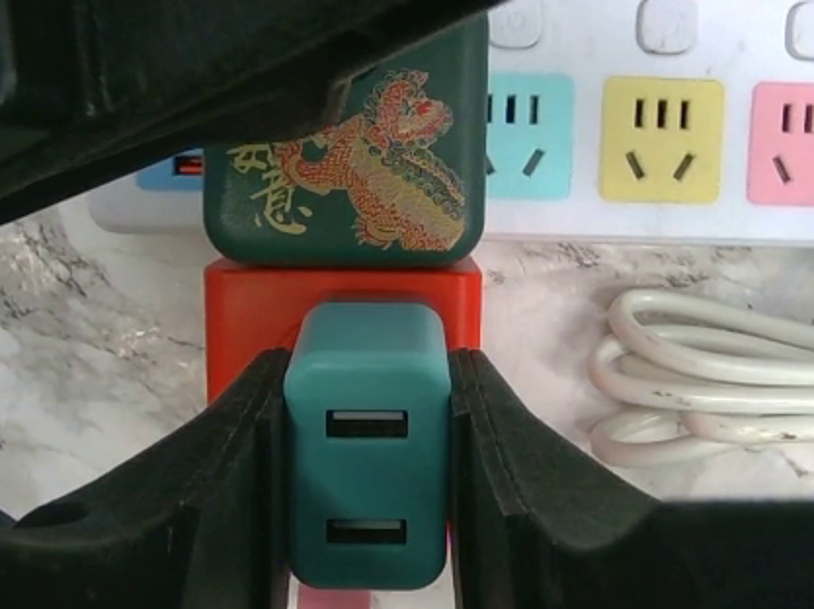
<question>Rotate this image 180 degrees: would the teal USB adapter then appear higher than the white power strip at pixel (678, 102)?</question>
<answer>Yes</answer>
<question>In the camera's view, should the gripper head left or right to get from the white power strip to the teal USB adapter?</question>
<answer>Left</answer>
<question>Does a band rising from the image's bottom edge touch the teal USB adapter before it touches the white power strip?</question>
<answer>Yes</answer>
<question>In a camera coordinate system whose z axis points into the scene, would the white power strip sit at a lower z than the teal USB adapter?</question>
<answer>No</answer>
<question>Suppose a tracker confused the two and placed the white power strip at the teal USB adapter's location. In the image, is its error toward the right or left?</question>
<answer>Left</answer>
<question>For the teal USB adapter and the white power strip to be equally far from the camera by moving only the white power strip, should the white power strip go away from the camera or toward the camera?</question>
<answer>Toward the camera</answer>
